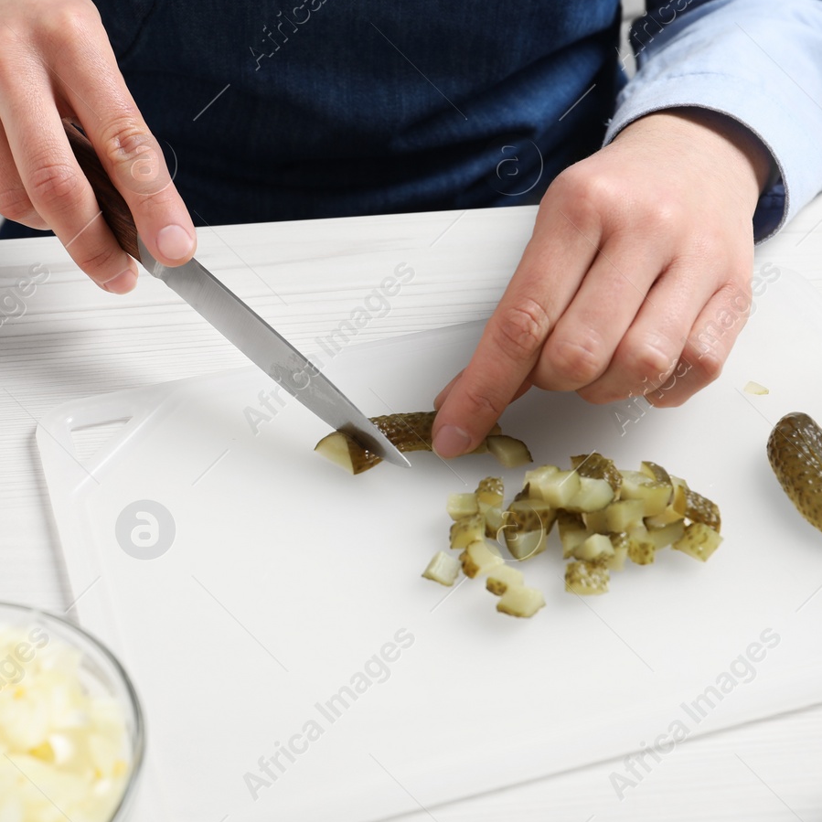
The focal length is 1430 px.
Q1. What distance is the knife at (234, 318) from the camera at?
A1. 0.549 m or so.

Q2. Is it the whole pickled cucumber at (821, 485) or the shirt cuff at (757, 119) that's closer to the camera?
A2. Pretty sure it's the whole pickled cucumber.

Q3. Does the camera see point (529, 414) at a greater distance than point (279, 670)?
A3. yes

Q4. Which object has the greater depth, point (574, 63) or point (290, 644)?
A4. Probably point (574, 63).

Q5. Can you measure the whole pickled cucumber at (821, 485) to the knife at (234, 318)?
A5. roughly 0.222 m

Q6. What's the length of the vector from point (529, 414) to the shirt cuff at (757, 119)?
A6. It's about 0.170 m.

